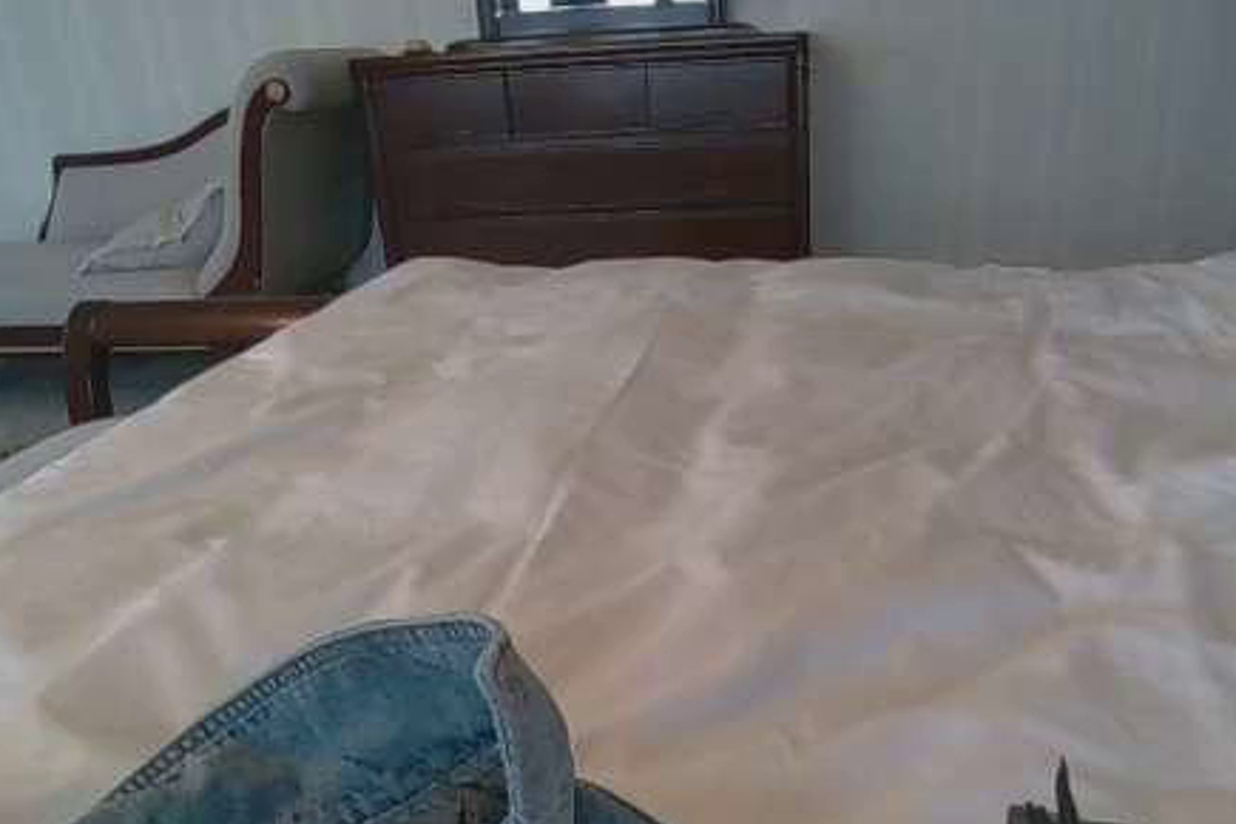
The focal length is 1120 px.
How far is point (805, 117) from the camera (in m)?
2.780
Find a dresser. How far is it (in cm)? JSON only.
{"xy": [600, 149], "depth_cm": 284.4}
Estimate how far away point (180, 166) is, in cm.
328.6
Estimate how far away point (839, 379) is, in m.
1.001
